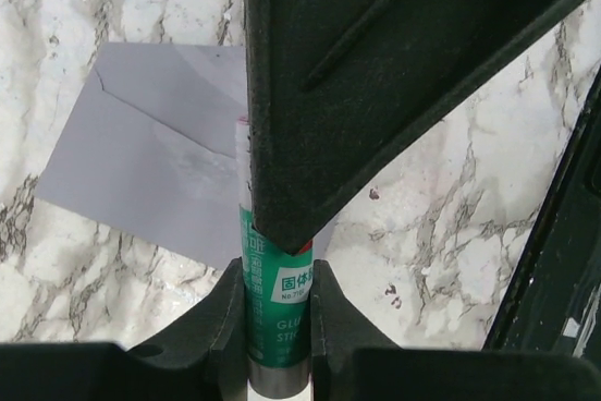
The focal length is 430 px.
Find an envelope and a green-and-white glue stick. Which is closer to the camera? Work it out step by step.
Envelope: at (143, 162), depth ~ 32.8 cm
Green-and-white glue stick: at (276, 276), depth ~ 10.9 cm
Depths: 10.9 < 32.8
Answer: green-and-white glue stick
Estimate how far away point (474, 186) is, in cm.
36.4
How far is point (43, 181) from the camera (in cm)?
31.8
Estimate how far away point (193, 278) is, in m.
0.330
